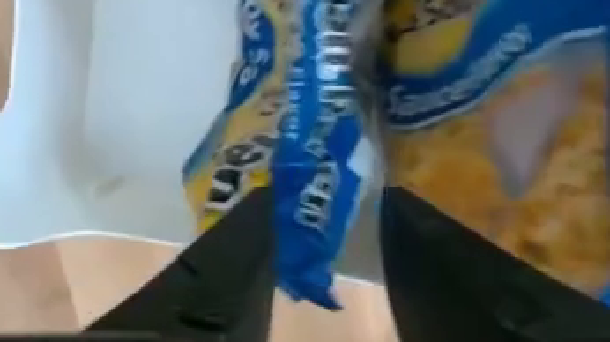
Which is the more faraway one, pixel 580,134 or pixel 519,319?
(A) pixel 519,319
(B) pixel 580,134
(B)
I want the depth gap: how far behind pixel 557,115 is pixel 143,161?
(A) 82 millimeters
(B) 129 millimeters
(B)
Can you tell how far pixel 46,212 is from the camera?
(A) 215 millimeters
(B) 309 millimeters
(A)
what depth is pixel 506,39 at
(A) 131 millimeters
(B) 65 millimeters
(A)
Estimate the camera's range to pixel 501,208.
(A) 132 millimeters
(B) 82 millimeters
(A)
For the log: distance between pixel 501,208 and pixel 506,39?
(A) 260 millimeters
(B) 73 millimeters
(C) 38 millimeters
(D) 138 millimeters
(C)
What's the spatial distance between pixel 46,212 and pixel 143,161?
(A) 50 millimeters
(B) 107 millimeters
(A)
